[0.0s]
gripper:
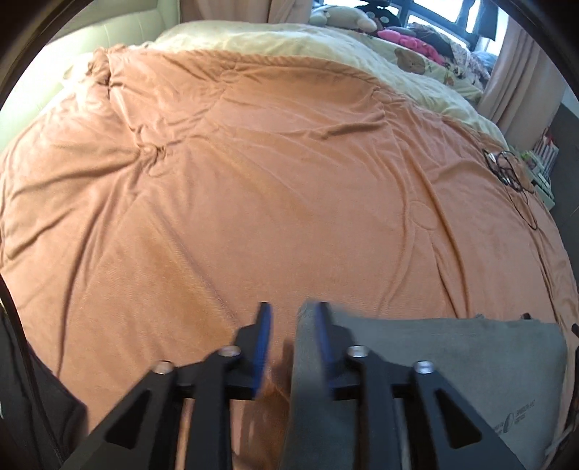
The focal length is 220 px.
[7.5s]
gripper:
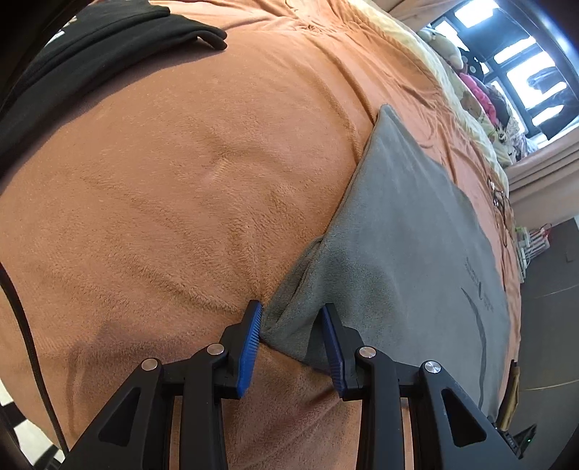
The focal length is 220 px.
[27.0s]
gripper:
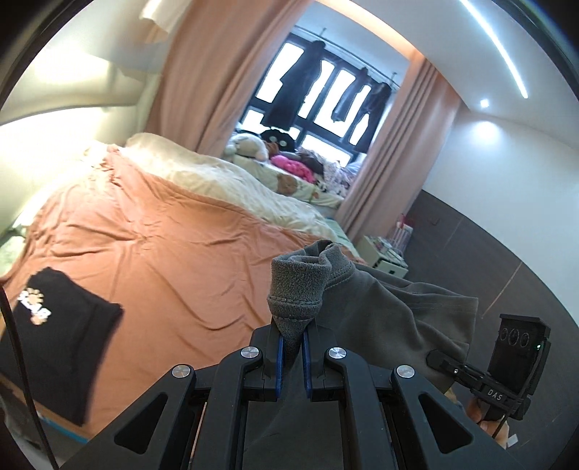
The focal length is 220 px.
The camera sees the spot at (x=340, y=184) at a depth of 1925 mm.
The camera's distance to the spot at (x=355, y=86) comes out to 1620 mm.
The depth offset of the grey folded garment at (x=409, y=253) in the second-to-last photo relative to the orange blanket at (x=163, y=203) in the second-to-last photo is 76 mm.
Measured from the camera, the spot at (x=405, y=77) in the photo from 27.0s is 1218 mm away.
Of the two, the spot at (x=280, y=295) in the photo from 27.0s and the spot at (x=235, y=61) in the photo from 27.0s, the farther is the spot at (x=235, y=61) in the photo from 27.0s.
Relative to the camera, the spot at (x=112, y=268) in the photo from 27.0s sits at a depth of 505 mm.
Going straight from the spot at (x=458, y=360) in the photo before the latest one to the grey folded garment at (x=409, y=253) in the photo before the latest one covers 161 mm.
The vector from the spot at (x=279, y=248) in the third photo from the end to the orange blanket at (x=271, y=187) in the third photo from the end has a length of 84 mm.
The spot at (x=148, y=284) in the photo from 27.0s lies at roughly 541 mm from the camera.
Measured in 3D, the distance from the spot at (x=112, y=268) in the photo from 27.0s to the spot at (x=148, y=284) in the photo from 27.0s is 133 mm.
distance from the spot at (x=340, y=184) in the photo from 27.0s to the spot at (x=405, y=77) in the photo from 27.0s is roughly 1181 mm
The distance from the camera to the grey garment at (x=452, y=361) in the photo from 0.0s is 148 mm.
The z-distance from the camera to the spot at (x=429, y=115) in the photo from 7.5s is 434 mm.
